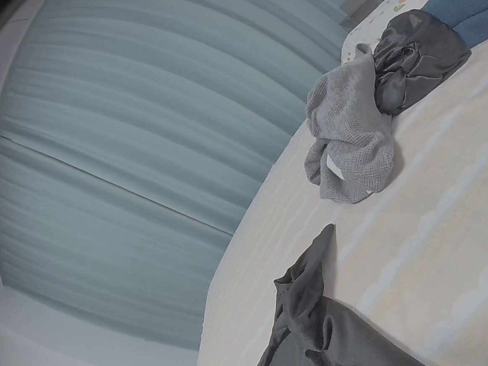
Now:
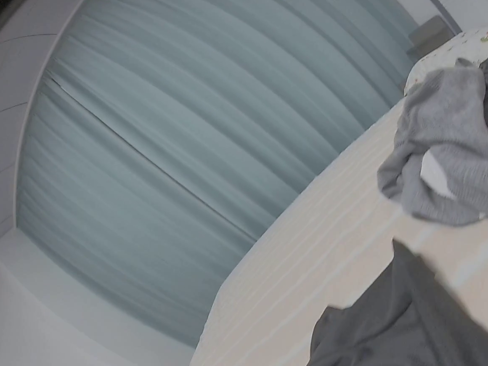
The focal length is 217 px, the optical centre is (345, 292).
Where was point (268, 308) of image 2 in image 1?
[248, 294]
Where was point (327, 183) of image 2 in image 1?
[282, 173]
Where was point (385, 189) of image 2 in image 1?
[313, 177]
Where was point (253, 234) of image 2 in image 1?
[229, 230]
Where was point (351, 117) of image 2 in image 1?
[297, 100]
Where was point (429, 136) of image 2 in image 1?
[324, 135]
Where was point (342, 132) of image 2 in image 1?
[291, 115]
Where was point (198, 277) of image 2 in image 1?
[189, 283]
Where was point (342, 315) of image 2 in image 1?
[284, 285]
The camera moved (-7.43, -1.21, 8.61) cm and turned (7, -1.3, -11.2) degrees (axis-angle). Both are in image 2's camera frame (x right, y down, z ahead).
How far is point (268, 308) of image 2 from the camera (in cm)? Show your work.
In image 1: (248, 294)
Lens distortion: too large to triangulate
Estimated depth ≈ 44.5 cm
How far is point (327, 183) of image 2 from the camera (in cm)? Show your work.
In image 1: (282, 173)
Lens distortion: too large to triangulate
Estimated depth ≈ 70.6 cm
